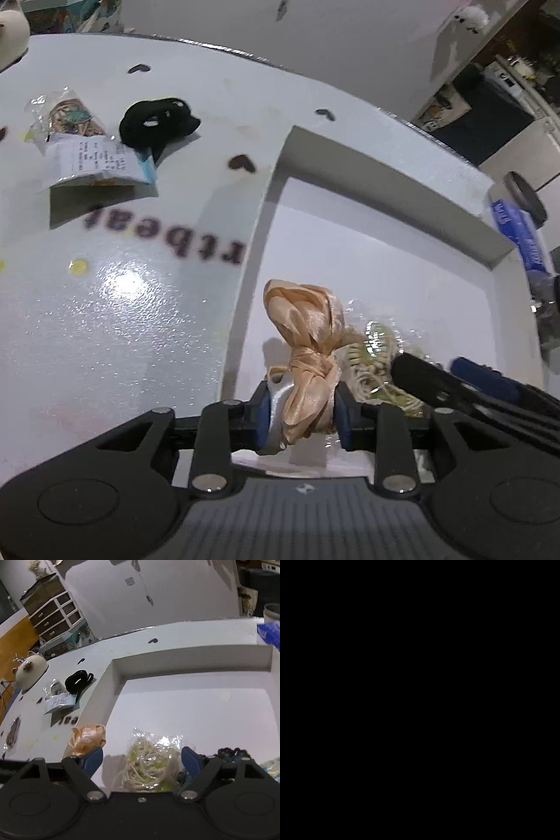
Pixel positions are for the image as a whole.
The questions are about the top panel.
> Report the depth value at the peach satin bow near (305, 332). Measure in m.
about 0.154 m
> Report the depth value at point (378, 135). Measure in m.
about 0.413 m
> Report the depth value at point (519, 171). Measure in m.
about 1.622 m
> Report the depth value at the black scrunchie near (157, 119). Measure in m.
about 0.249 m
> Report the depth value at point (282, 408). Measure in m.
about 0.129 m
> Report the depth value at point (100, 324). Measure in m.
about 0.195 m
